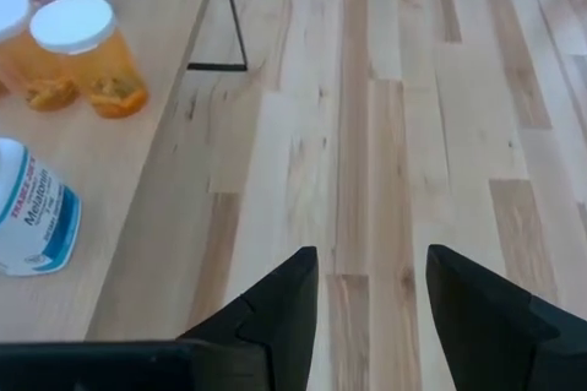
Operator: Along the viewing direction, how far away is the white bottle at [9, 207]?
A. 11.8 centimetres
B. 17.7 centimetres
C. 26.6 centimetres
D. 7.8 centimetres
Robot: B. 17.7 centimetres
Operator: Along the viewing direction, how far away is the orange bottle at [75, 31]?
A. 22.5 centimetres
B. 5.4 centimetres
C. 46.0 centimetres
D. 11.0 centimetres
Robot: A. 22.5 centimetres
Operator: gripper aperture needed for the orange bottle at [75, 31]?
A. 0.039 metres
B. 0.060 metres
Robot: A. 0.039 metres
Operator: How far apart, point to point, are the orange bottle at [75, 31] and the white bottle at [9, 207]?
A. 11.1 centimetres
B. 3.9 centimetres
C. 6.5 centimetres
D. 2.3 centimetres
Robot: A. 11.1 centimetres
